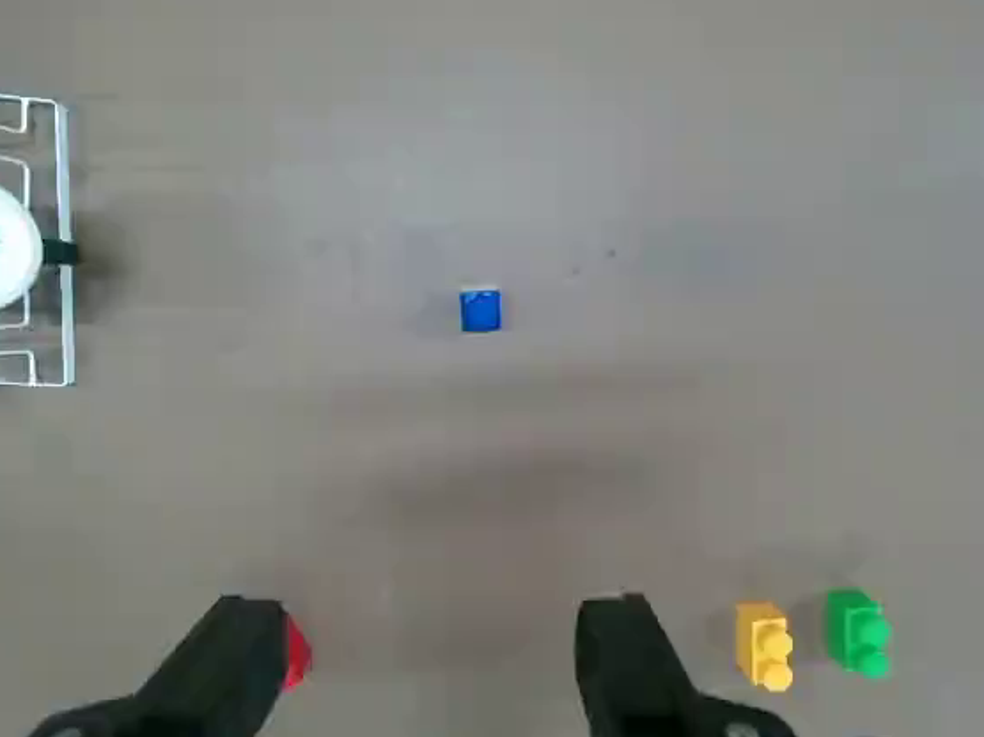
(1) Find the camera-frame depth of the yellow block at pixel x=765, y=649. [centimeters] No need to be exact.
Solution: The camera is 60 centimeters from the yellow block at pixel x=765, y=649.
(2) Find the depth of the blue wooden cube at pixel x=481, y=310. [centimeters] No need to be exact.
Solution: The camera is 53 centimeters from the blue wooden cube at pixel x=481, y=310.
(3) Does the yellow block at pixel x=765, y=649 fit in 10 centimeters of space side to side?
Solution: yes
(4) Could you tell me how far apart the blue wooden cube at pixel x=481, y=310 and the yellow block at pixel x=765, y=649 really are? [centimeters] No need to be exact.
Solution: roughly 39 centimeters
